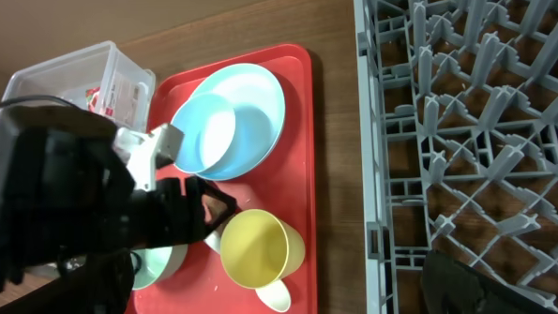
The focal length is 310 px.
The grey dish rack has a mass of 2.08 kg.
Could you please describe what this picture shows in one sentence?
A black robot gripper reaches over a red tray holding pale blue dishes and a yellow cup, with a clear plastic container to the left and an empty grey dish rack to the right on a wooden surface.
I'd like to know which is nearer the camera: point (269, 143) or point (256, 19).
Point (269, 143)
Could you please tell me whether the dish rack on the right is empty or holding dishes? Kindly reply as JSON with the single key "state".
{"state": "empty"}
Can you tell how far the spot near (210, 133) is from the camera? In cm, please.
43.8 centimetres
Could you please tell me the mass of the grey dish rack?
2.08 kg
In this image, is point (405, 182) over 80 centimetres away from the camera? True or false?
False
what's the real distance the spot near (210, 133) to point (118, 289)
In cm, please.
36.2 centimetres
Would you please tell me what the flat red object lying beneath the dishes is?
It is a red tray.
